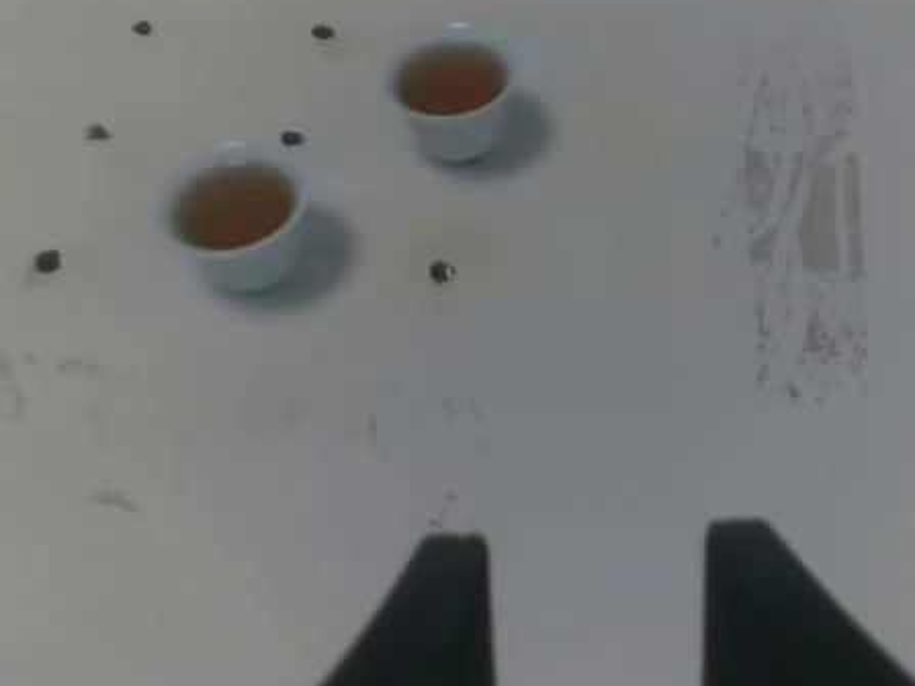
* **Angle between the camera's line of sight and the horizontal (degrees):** 53
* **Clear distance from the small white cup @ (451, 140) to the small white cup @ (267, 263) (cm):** 5
